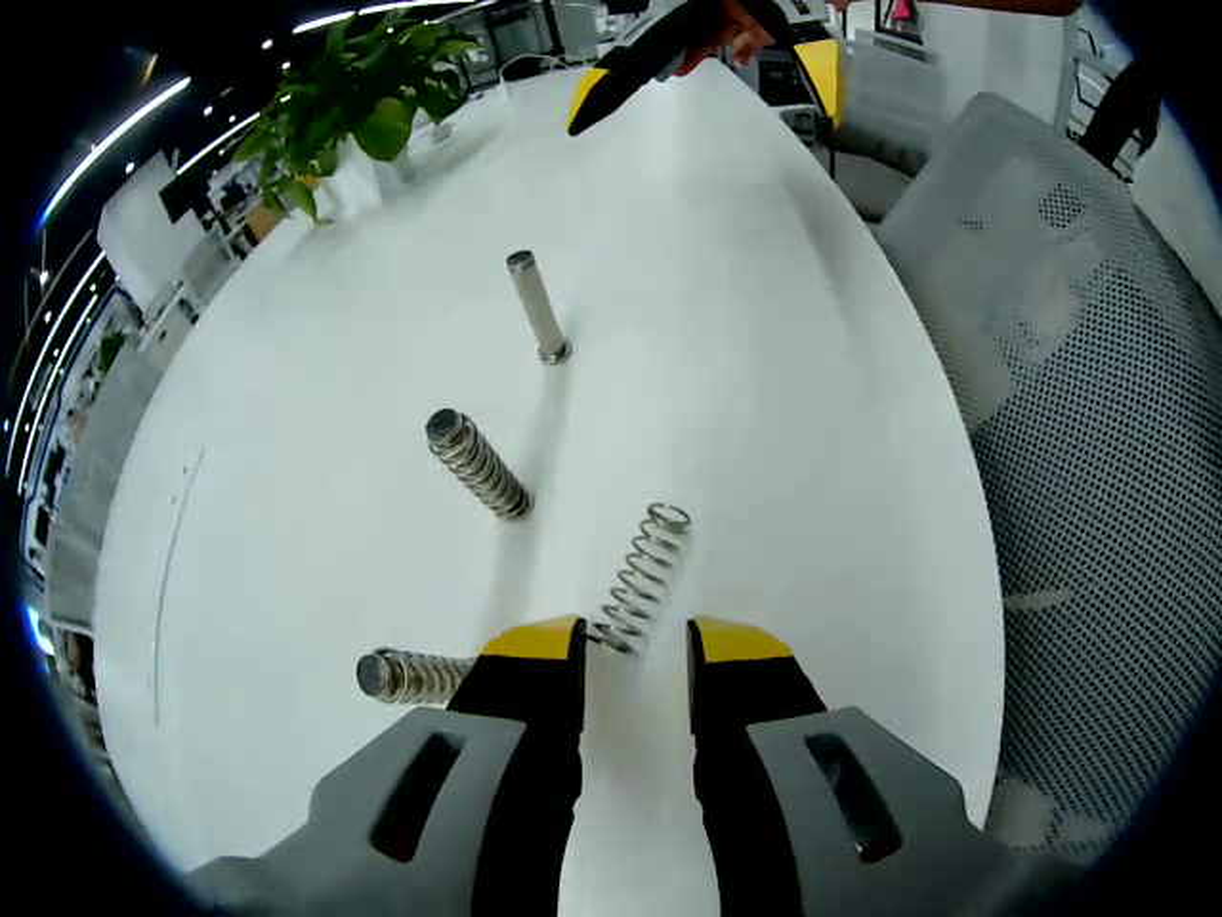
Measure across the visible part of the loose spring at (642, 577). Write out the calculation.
Actual size ≈ 1.7 cm
Opposite edges: (622, 568), (665, 588)
Size in pixels = sqrt((665 - 622)^2 + (588 - 568)^2) = 47 px
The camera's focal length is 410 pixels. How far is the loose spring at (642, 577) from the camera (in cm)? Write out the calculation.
Distance from the camera = focal length * actual size / size in pixels = 410 * 1.7 / 47 = 14.8 cm
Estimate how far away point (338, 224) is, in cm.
41.8
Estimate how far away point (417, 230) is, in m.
0.317
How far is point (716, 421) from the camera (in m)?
0.165
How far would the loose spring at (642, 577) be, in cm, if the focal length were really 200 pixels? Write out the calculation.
Distance from the camera = focal length * actual size / size in pixels = 200 * 1.7 / 47 = 7.2 cm
